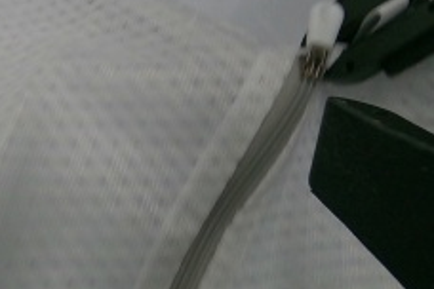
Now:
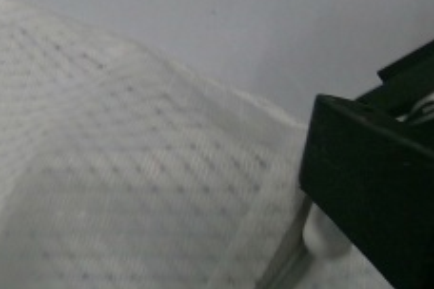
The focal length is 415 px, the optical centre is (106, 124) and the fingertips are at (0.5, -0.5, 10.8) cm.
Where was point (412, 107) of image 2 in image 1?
[361, 22]
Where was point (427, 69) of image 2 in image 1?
out of view
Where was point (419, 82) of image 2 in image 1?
[366, 0]
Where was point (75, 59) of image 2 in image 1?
out of view
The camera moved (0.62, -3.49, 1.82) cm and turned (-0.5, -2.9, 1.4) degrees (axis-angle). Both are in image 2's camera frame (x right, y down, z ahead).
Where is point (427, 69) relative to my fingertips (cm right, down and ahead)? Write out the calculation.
In image 1: out of view, so can't triangulate
Depth by eye ≈ 11.3 cm
Right of the camera = (x - centre x) * depth / focal length = (427 - 106) * 11.3 / 415 = 8.7 cm
Down from the camera = (y - centre y) * depth / focal length = (69 - 124) * 11.3 / 415 = -1.5 cm
Offset = (right, down, depth) - fingertips = (8.7, -1.5, 11.3) - (0.5, -0.5, 10.8) = (8.2, -1.0, 0.5) cm
Between the fingers? no
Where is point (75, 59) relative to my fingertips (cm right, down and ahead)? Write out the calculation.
In image 1: out of view, so can't triangulate
Depth by eye ≈ 18.0 cm
Right of the camera = (x - centre x) * depth / focal length = (75 - 106) * 18.0 / 415 = -1.3 cm
Down from the camera = (y - centre y) * depth / focal length = (59 - 124) * 18.0 / 415 = -2.8 cm
Offset = (right, down, depth) - fingertips = (-1.3, -2.8, 18.0) - (0.5, -0.5, 10.8) = (-1.8, -2.3, 7.2) cm
Between the fingers? no
